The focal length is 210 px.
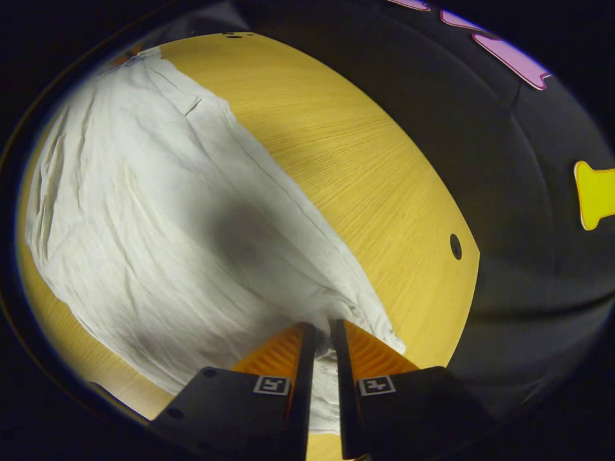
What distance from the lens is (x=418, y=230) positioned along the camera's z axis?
255mm

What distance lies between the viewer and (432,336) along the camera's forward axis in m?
0.208

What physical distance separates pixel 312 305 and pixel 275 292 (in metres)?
0.029

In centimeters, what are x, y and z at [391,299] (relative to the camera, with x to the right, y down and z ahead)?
(8.6, 8.2, 19.1)

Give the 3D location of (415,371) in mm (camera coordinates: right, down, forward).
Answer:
(48, 73, 63)

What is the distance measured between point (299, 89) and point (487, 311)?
718 millimetres

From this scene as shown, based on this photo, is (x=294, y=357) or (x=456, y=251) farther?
(x=456, y=251)

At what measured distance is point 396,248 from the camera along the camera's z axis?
0.220 metres

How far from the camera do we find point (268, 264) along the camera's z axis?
141mm

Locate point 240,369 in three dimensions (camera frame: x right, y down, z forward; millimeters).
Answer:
(-36, 79, 77)

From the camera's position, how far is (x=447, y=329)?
230 millimetres

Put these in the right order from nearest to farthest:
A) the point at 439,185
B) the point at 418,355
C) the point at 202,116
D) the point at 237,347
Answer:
the point at 237,347
the point at 202,116
the point at 418,355
the point at 439,185

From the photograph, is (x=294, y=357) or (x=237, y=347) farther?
(x=237, y=347)

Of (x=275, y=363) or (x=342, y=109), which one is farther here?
(x=342, y=109)

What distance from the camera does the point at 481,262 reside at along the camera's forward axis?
406mm

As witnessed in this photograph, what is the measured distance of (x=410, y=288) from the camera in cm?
21.1

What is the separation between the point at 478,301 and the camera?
0.394 metres

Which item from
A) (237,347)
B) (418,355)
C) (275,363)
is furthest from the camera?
(418,355)

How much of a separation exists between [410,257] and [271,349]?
7.87 inches

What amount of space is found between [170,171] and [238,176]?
5.6cm

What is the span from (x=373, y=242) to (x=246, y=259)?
0.128m

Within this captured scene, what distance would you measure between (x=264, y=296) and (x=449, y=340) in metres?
0.310

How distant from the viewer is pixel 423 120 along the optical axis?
0.998 ft
